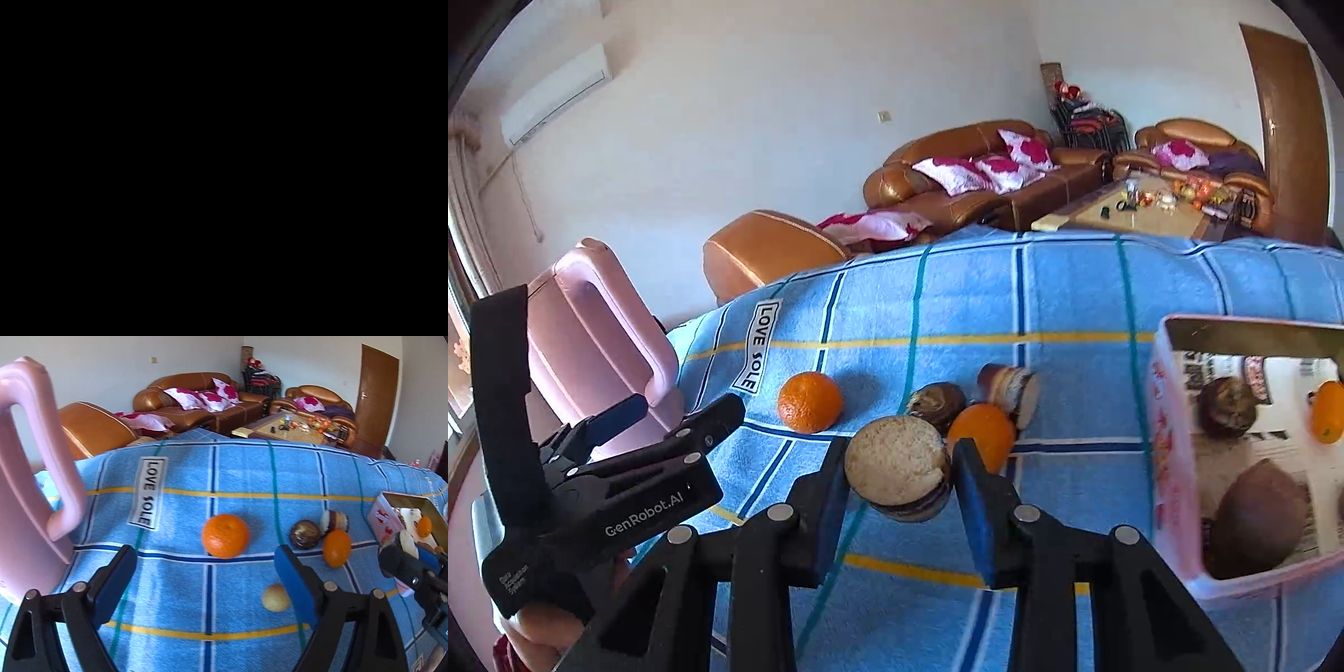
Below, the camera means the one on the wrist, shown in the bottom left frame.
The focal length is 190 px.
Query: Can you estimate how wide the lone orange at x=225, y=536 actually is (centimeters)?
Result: 4.8
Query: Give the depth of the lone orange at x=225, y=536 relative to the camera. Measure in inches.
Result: 6.7
